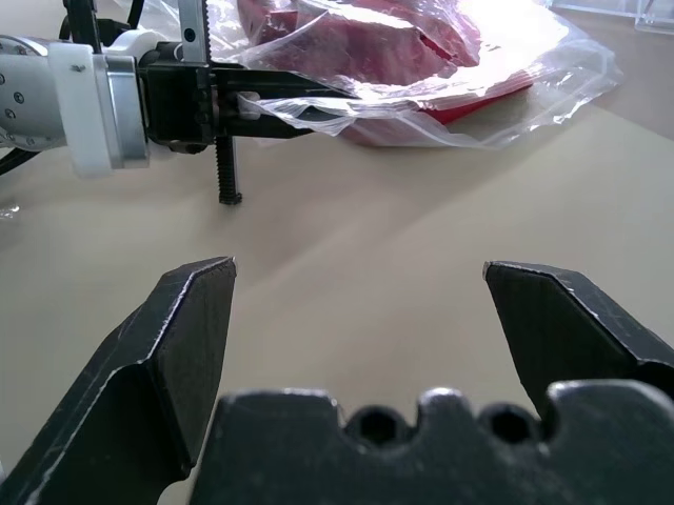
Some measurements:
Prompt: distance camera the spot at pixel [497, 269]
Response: 0.096 metres.

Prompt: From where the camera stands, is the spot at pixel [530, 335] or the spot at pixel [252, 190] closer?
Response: The spot at pixel [530, 335].

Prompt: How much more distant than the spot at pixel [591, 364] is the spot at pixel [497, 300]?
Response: 0.032 metres.

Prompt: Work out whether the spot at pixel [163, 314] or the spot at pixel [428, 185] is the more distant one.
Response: The spot at pixel [428, 185].

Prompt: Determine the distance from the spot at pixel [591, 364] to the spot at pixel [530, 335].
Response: 0.018 metres.

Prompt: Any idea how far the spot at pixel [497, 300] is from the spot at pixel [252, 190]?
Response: 0.196 metres.

